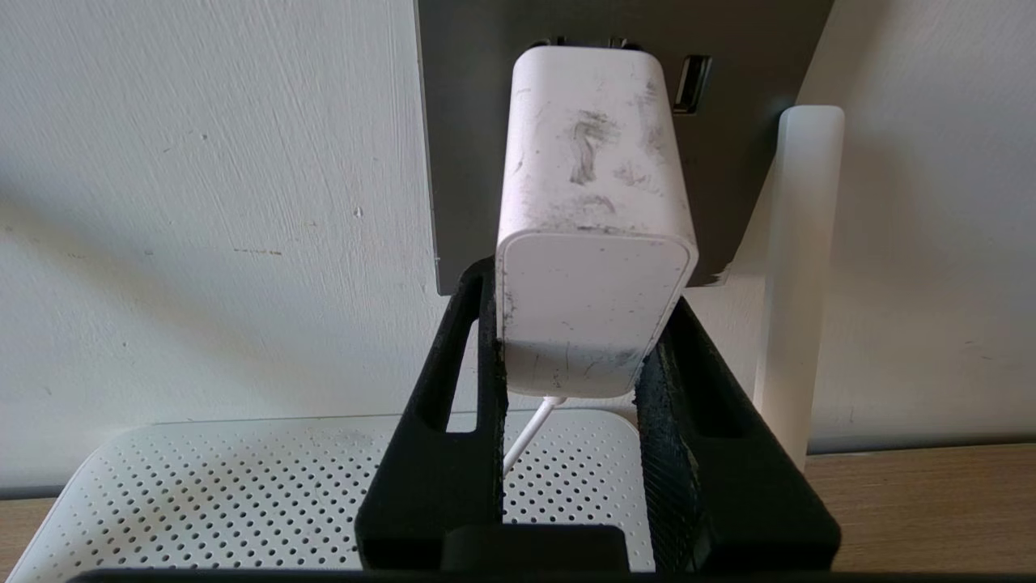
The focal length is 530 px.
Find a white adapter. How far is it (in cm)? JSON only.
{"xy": [595, 237], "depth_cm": 8.0}
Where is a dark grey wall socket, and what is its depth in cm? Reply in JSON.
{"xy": [732, 47], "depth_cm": 11.8}
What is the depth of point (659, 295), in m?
0.089
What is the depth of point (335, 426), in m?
0.211
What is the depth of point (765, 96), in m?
0.126
